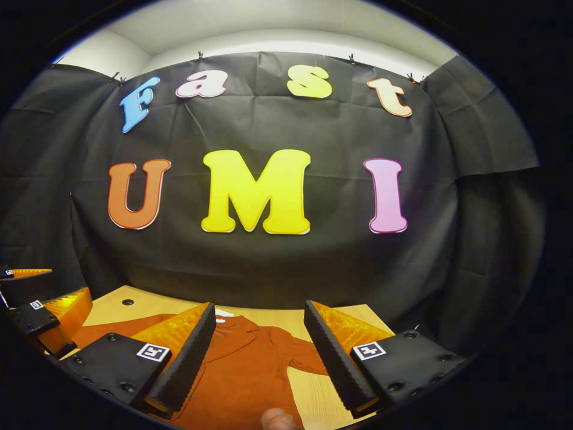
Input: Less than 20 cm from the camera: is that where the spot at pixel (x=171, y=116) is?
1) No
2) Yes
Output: 1)
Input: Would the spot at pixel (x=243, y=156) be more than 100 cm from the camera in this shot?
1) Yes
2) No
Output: 2)
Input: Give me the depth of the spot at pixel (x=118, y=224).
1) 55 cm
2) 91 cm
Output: 1)
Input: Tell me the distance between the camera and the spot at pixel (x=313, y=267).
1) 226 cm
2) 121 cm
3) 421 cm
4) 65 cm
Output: 4)
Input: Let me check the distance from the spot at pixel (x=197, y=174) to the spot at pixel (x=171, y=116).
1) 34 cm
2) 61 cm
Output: 1)
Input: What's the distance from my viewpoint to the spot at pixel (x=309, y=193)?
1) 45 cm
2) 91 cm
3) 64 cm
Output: 3)
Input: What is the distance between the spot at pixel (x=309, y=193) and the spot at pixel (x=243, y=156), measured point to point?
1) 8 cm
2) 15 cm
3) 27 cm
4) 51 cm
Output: 3)
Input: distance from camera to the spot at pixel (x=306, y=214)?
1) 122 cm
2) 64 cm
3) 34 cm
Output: 2)
